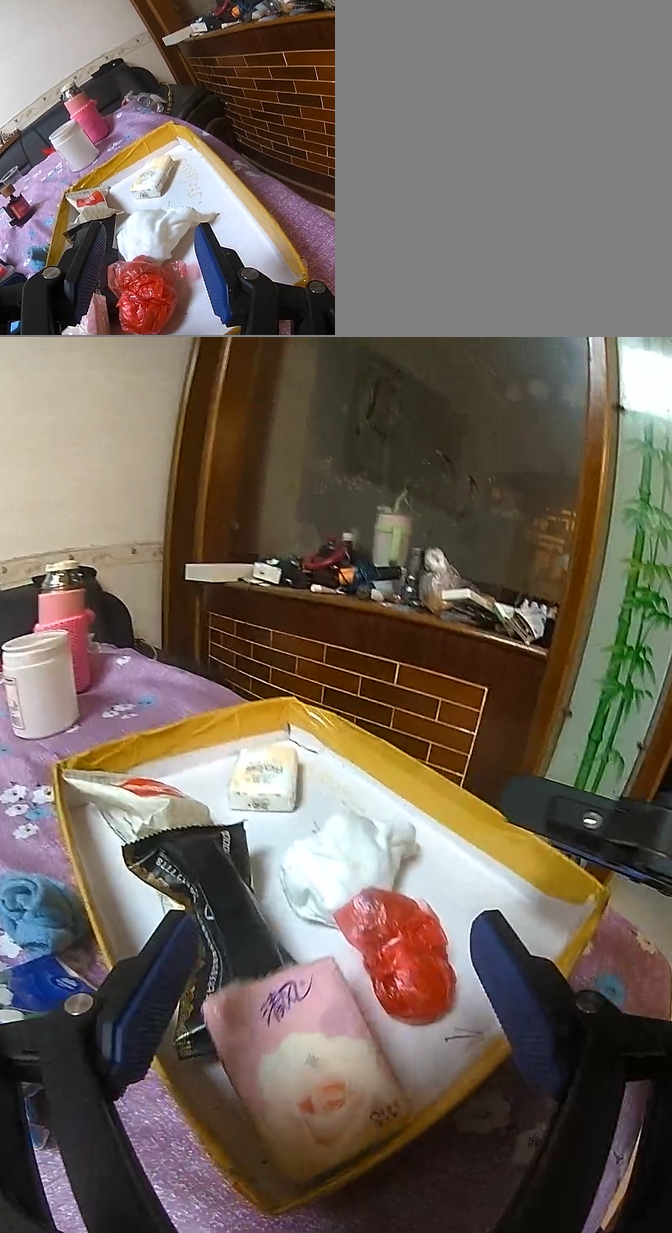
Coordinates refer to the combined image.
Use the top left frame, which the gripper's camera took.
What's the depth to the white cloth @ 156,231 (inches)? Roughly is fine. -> 8 in.
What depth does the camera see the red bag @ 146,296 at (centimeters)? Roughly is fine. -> 16 cm.
